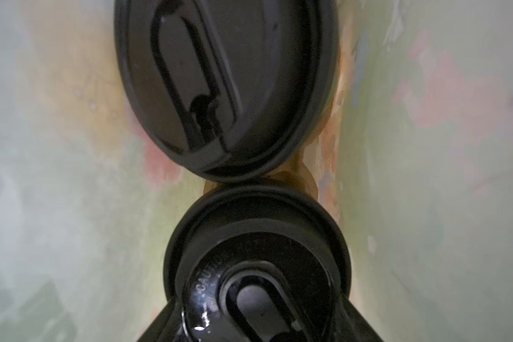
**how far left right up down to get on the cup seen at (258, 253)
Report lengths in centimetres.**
right by 0.1 centimetres, up by 2.8 centimetres

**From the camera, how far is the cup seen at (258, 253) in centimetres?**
8.0 centimetres

